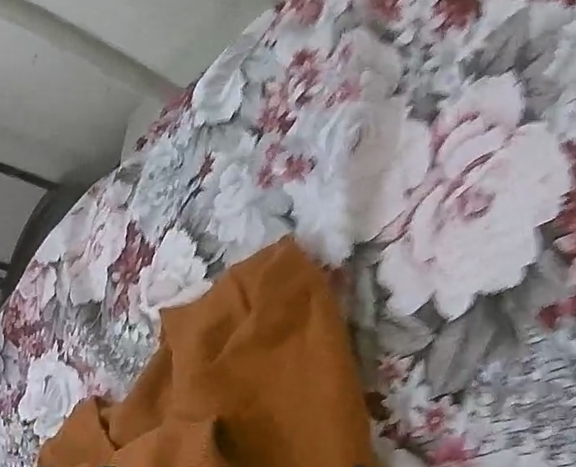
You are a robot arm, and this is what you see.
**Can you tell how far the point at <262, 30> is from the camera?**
332 mm

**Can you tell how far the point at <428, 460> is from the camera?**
186 mm

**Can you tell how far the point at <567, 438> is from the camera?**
149 mm

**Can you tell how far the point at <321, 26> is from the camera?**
271 mm

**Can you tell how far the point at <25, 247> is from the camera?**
873 mm

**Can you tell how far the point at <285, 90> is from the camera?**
288 mm

